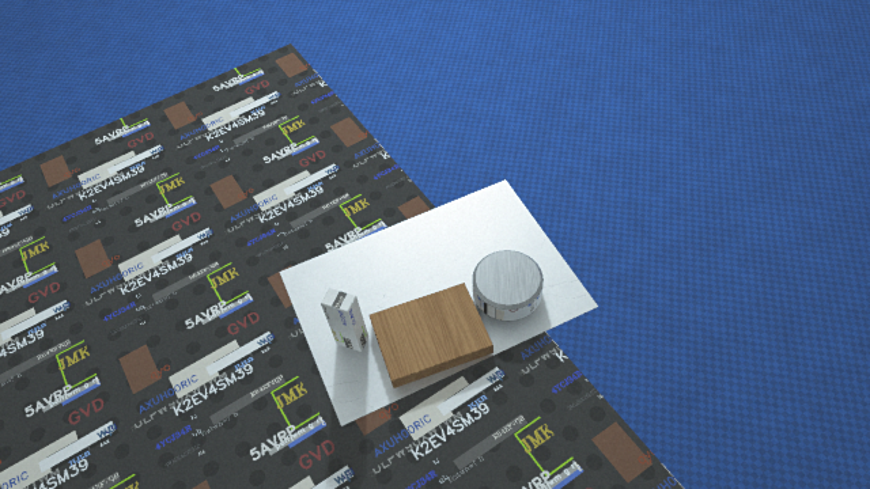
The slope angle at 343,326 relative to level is 90 deg.
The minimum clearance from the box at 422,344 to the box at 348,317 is 8 millimetres.
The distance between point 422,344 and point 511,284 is 128 millimetres.
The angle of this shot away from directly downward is 36 deg.
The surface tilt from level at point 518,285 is 0 deg.
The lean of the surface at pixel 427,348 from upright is 90 deg.
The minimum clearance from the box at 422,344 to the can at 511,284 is 5 millimetres.
